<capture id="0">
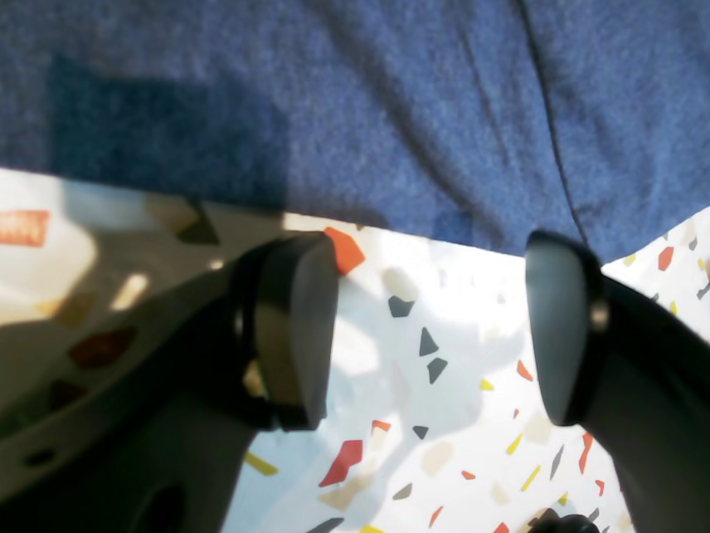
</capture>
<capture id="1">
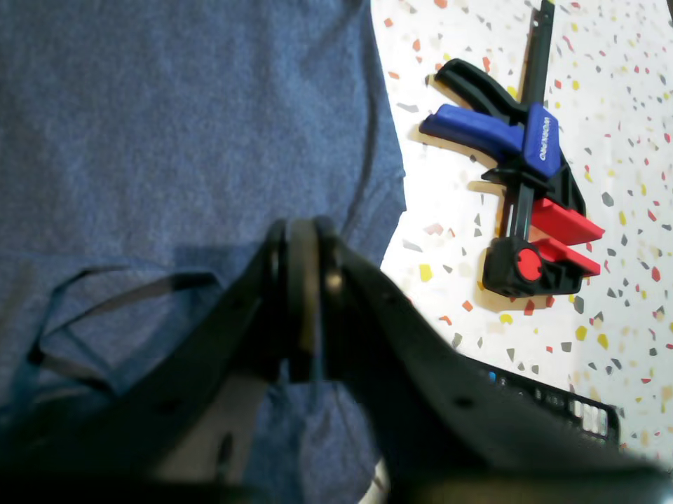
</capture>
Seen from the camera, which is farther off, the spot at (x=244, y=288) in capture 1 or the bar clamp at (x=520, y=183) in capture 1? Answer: bar clamp at (x=520, y=183) in capture 1
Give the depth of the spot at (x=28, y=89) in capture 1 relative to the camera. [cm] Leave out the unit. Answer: 17.8
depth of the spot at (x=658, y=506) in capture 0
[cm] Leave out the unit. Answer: 6.4
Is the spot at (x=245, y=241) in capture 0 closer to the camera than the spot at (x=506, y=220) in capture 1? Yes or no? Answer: yes
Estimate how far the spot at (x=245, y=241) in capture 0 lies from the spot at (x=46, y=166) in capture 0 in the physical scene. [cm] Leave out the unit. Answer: 3.9
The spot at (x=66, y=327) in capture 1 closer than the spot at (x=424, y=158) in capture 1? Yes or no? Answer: yes
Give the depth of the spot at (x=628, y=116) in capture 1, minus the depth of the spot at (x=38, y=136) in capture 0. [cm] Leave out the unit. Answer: 34.2
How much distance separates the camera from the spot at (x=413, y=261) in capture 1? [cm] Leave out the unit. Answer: 26.8
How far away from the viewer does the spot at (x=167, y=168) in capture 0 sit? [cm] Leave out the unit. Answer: 10.4
